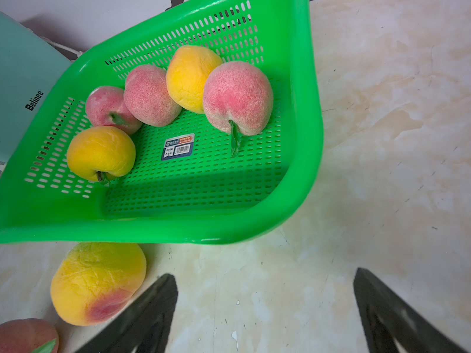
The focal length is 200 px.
<question>How much higher or lower than the tool line is the pink peach at column 148, row 101, as seen by the wrist camera (mm)? Roughly is fine. Say it as you would aloud.</question>
<answer>up forty-eight millimetres</answer>
<question>Check whether the green basket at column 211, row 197 sits less than 70 millimetres away from the jaw tips.</question>
<answer>no</answer>
<question>In which direction and by how much should the end effector translate sideways to align with the end yellow peach at column 99, row 276 (mm)? Roughly is fine. Say it as you would aloud.</question>
<answer>left one hundred fifty-eight millimetres</answer>
<question>Left or right of the gripper: the small label at column 178, row 146?</question>
<answer>left</answer>
<question>How far should the end effector advance along its axis to be level with the pink peach at column 148, row 101 (mm)? Roughly is fine. Say it as you would aloud.</question>
<answer>two hundred eleven millimetres</answer>
